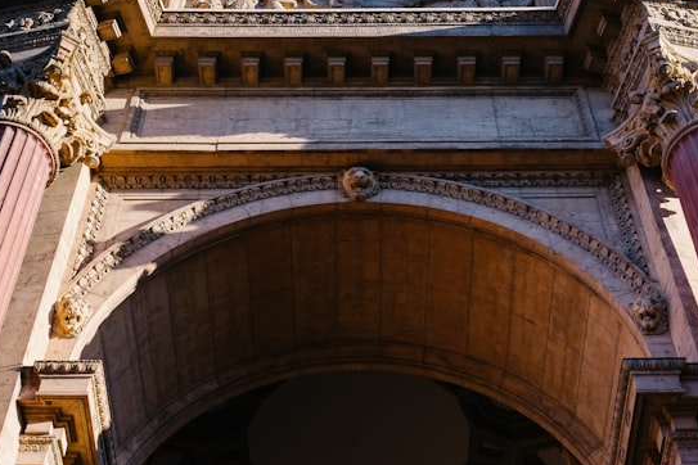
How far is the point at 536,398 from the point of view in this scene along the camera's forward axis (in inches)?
736

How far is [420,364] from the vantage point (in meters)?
19.7

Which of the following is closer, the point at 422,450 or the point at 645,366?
the point at 645,366

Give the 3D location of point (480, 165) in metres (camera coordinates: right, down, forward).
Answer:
(2.09, -1.08, 17.82)

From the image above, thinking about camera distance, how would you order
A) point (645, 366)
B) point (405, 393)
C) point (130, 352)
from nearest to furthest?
point (645, 366)
point (130, 352)
point (405, 393)

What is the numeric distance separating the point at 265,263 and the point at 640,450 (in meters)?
6.63

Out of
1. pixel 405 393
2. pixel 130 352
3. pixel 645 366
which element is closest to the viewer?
pixel 645 366

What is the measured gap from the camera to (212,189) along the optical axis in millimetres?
17675

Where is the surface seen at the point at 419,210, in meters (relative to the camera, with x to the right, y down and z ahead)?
(1.10, -0.35, 17.43)

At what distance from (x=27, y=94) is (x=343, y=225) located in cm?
521

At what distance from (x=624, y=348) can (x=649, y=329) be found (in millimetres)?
937

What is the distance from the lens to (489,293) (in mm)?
18086

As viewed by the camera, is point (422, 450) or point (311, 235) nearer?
point (311, 235)

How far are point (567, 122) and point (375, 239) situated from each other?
3784mm

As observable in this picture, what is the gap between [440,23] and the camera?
19.4 m

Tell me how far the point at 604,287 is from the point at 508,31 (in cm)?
548

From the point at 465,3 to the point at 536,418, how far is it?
811cm

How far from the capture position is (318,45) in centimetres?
1919

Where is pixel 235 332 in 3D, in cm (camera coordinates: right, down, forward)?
(-188, 165, 1874)

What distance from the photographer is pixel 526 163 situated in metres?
17.7

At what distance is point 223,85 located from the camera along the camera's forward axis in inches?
762

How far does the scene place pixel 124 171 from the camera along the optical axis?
17.7 metres

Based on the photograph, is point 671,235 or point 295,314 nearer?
point 671,235
